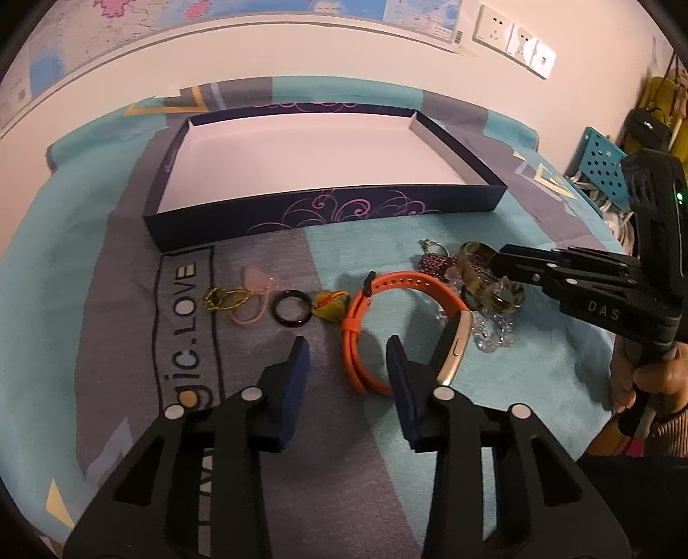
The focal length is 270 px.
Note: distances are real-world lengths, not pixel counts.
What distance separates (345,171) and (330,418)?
0.651 feet

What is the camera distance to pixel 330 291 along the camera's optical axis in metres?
0.15

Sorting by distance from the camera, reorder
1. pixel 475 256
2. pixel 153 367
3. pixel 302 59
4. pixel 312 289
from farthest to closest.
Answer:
pixel 302 59 > pixel 475 256 > pixel 312 289 > pixel 153 367

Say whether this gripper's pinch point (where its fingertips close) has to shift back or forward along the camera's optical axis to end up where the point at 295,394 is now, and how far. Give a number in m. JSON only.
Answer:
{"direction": "back", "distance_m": 0.044}

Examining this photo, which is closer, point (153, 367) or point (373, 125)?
point (153, 367)

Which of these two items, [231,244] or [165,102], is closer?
[231,244]

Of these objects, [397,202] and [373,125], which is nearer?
[397,202]

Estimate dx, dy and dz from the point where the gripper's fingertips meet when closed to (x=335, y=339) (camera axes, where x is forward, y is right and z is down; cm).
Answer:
(0.4, -0.5, -0.3)

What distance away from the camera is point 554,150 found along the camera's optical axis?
54.5 centimetres

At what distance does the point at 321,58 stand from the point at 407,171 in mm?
256

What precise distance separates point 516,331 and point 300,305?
14.4cm

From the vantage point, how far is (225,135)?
0.810 ft

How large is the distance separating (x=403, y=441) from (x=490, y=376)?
0.07m

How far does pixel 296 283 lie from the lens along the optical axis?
0.497ft

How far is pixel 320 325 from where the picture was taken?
138 millimetres

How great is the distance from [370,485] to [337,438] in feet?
0.09

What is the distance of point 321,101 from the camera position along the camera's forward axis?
0.34m

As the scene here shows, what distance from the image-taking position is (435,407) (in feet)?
0.23

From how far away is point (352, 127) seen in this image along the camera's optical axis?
0.29 metres

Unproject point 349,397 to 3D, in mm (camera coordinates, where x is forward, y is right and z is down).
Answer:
(117, 1, 57)

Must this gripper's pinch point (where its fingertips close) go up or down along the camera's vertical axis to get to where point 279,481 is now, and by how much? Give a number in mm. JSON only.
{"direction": "down", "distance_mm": 54}

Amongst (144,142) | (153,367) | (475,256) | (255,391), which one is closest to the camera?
(255,391)

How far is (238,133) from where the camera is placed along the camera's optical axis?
0.25m

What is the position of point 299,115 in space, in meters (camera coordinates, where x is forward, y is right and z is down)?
(0.269, -0.056, -0.193)

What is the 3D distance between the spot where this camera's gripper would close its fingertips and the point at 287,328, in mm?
32

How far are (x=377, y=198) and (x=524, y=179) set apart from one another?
0.949ft

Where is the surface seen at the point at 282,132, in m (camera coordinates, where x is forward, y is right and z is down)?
(0.261, -0.072, -0.164)
